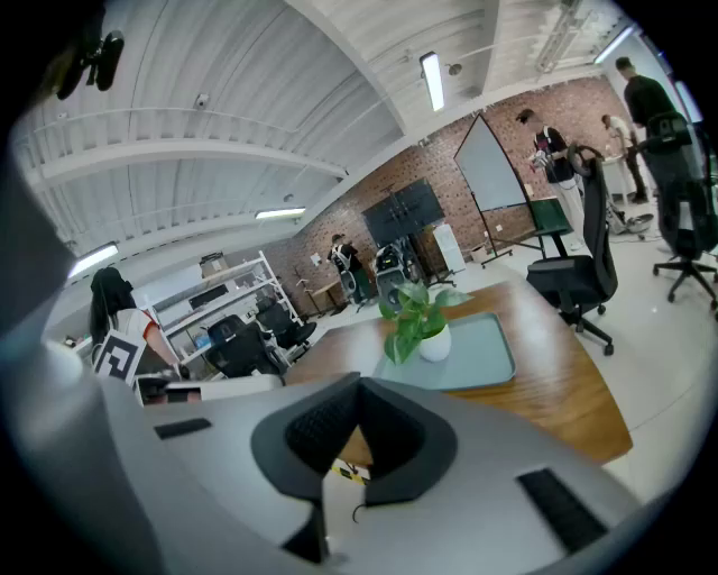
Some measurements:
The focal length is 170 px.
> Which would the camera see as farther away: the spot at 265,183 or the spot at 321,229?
the spot at 321,229
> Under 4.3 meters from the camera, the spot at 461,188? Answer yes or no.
yes
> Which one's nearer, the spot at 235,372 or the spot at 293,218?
the spot at 235,372
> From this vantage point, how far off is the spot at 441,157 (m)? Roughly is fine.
2.5 meters
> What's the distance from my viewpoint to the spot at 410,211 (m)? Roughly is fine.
2.5 meters
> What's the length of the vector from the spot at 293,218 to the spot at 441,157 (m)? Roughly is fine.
4.0 meters
